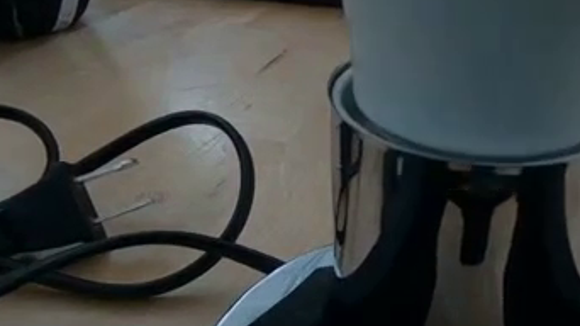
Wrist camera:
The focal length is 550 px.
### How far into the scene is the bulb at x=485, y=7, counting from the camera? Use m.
0.052 m

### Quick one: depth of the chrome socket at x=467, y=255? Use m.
0.065 m

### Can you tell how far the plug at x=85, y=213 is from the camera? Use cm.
18.2 cm

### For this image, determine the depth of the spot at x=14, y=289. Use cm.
15.7 cm

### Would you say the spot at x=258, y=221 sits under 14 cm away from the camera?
No

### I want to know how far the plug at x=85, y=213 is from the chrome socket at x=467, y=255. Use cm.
14.3 cm

